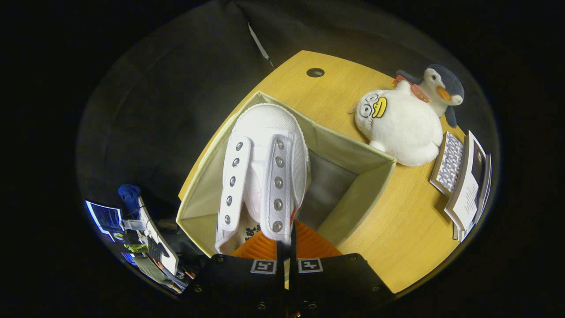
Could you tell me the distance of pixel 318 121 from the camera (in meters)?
0.335

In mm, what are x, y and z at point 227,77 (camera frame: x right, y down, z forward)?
(-332, -562, 617)

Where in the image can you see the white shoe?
[264,168]

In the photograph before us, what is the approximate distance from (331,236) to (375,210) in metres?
0.166

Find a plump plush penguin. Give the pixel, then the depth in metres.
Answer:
(406,123), 0.171 metres

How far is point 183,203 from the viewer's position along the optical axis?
0.568 feet

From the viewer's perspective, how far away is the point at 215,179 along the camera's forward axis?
8.53 inches

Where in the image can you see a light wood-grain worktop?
(397,239)

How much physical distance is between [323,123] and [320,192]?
185 millimetres

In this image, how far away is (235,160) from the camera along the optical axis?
10.8 centimetres

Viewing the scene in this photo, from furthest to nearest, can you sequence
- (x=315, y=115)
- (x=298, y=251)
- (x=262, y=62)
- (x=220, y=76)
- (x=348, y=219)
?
(x=262, y=62)
(x=220, y=76)
(x=315, y=115)
(x=348, y=219)
(x=298, y=251)

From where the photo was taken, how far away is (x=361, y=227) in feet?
0.832

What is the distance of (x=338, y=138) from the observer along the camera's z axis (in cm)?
14.6

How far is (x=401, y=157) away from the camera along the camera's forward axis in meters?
0.207

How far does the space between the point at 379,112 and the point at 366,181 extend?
0.148 m

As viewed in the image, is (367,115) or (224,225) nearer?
(224,225)

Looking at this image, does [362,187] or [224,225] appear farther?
[362,187]

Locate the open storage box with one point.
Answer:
(371,185)

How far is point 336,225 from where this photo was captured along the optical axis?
6.85 inches

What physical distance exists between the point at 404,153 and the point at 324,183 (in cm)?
18.2

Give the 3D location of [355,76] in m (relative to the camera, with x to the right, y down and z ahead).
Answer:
(0.210, -0.313, 0.329)
